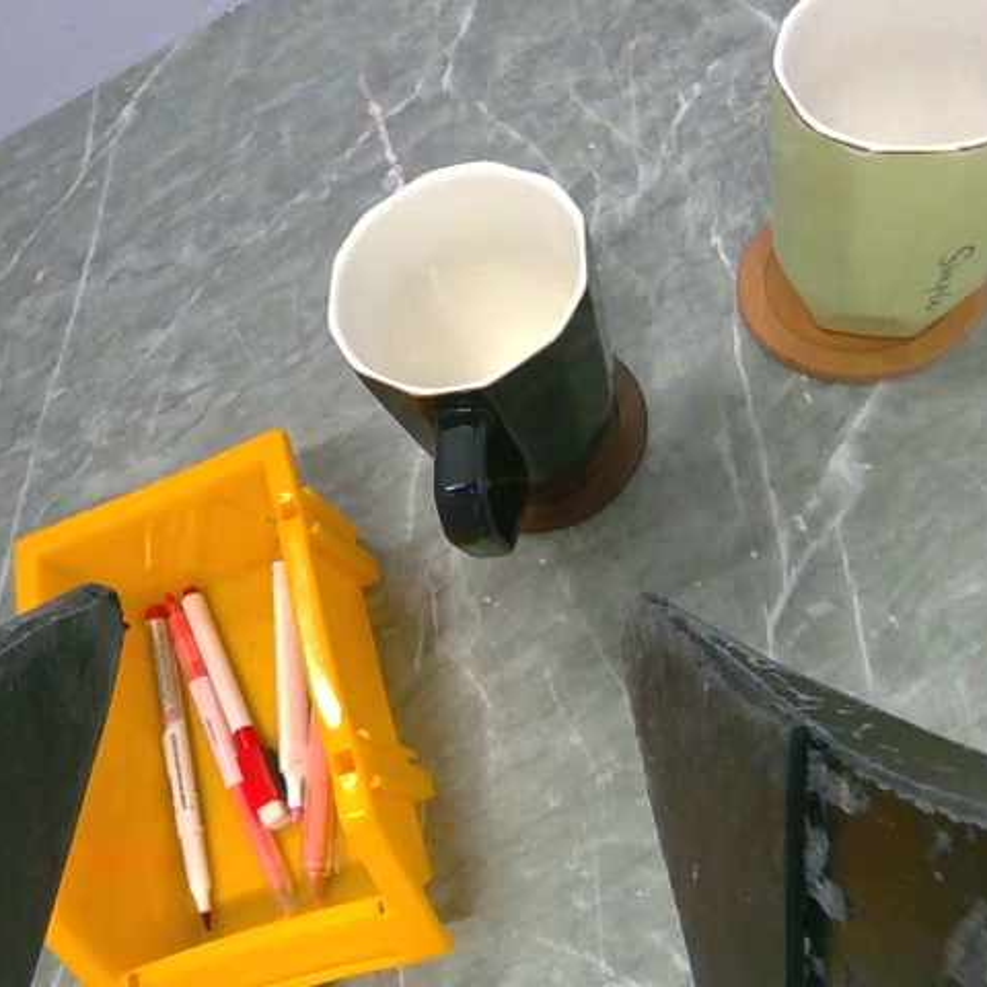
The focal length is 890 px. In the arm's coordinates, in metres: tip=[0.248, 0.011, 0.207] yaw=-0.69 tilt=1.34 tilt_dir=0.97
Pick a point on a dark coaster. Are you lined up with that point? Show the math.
Dark coaster: at (570, 498)
Spot straight below the gripper: (574, 772)
Gap right in the picture: about 0.008 m
Gap up in the picture: about 0.100 m
Picture right, in the arm's axes = (cos(yaw), sin(yaw)) = (cos(-0.69), sin(-0.69)) = (0.771, -0.637)
Picture up, in the arm's axes = (-sin(yaw), cos(yaw)) = (0.637, 0.771)
Move = gap right * picture right + gap up * picture up = 0.008 * (0.771, -0.637) + 0.100 * (0.637, 0.771) = (0.070, 0.072) m
Goal = tip + move = (0.248, 0.011) + (0.070, 0.072) = (0.318, 0.083) m
Distance to move = sqrt(0.070^2 + 0.072^2) = 0.100 m
Lined up (within 0.02 m)? 0.100 >= 0.02, so no
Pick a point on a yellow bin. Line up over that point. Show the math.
Yellow bin: at (202, 529)
Spot straight below the gripper: (574, 772)
Gap right in the picture: about -0.133 m
Gap up in the picture: about 0.092 m
Picture right, in the arm's axes = (cos(yaw), sin(yaw)) = (cos(-0.69), sin(-0.69)) = (0.771, -0.637)
Picture up, in the arm's axes = (-sin(yaw), cos(yaw)) = (0.637, 0.771)
Move = gap right * picture right + gap up * picture up = -0.133 * (0.771, -0.637) + 0.092 * (0.637, 0.771) = (-0.044, 0.156) m
Goal = tip + move = (0.248, 0.011) + (-0.044, 0.156) = (0.204, 0.167) m
Distance to move = sqrt((-0.044)^2 + 0.156^2) = 0.162 m
Lined up before the move (within 0.02 m)? 0.162 >= 0.02, so no
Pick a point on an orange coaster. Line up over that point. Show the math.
Orange coaster: at (844, 358)
Spot straight below the gripper: (574, 772)
Gap right in the picture: about 0.115 m
Gap up in the picture: about 0.145 m
Picture right, in the arm's axes = (cos(yaw), sin(yaw)) = (cos(-0.69), sin(-0.69)) = (0.771, -0.637)
Picture up, in the arm's axes = (-sin(yaw), cos(yaw)) = (0.637, 0.771)
Move = gap right * picture right + gap up * picture up = 0.115 * (0.771, -0.637) + 0.145 * (0.637, 0.771) = (0.181, 0.039) m
Goal = tip + move = (0.248, 0.011) + (0.181, 0.039) = (0.429, 0.050) m
Distance to move = sqrt(0.181^2 + 0.039^2) = 0.185 m
Lined up before the move (within 0.02 m)? 0.185 >= 0.02, so no
